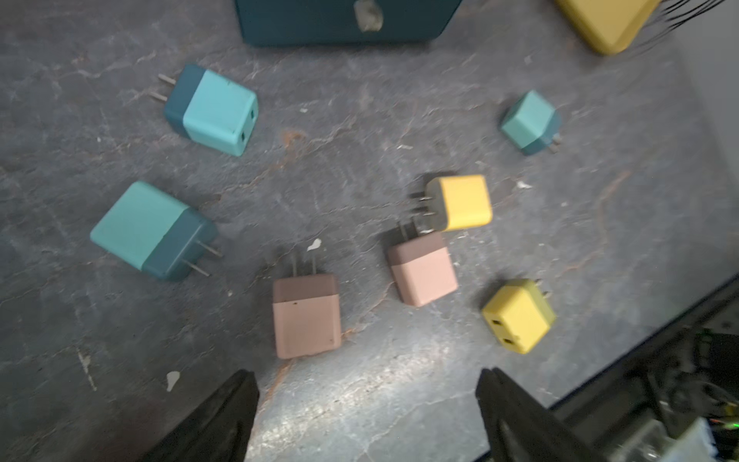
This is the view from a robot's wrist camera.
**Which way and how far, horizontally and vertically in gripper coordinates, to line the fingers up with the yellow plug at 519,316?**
12.4 centimeters right and 6.2 centimeters down

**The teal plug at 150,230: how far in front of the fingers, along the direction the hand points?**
around 6.9 centimeters

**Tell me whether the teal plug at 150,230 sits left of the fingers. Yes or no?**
yes

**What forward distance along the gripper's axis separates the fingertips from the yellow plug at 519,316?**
around 9.5 centimeters

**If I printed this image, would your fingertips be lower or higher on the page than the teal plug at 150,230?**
lower

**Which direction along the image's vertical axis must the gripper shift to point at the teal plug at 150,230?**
up

